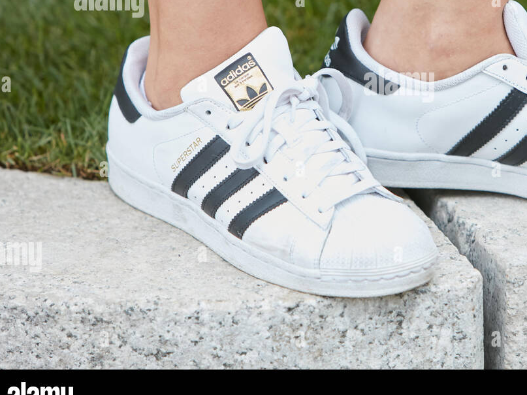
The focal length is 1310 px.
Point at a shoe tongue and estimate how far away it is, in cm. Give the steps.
Pixel: (246, 74)
Endpoints: (184, 102), (288, 51)
Size in the image = √((288 − 184)² + (102 − 51)²) = 116 px
True size ≈ 6.9 cm
Distance = focal length × true size ÷ size in the image = 1310 × 6.9 ÷ 116 = 77.9 cm
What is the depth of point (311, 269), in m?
0.735
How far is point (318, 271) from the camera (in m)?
0.733
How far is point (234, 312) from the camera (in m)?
0.737
